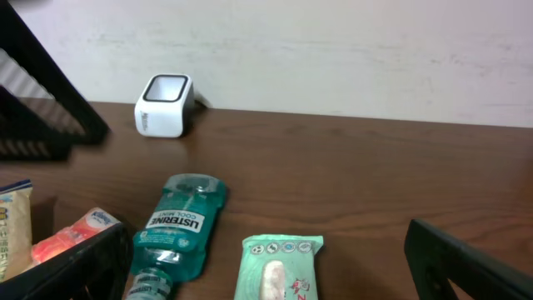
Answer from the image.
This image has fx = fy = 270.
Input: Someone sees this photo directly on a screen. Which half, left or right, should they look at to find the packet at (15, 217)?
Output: left
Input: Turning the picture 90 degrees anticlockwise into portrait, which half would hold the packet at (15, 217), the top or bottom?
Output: bottom
